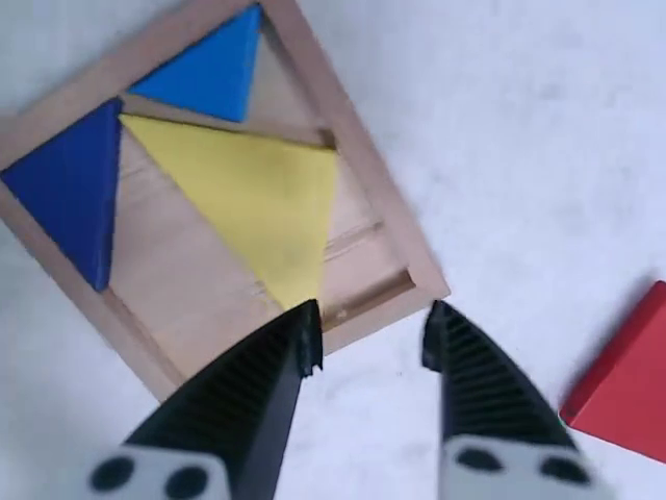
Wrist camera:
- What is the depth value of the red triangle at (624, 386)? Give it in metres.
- 0.189m.
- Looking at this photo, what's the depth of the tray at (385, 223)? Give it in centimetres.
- 17.0cm.
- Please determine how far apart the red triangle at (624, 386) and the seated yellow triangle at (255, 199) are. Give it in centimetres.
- 16.3cm.
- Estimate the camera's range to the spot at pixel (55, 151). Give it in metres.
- 0.158m.
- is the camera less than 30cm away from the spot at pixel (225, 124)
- Yep.
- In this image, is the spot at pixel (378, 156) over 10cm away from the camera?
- Yep.
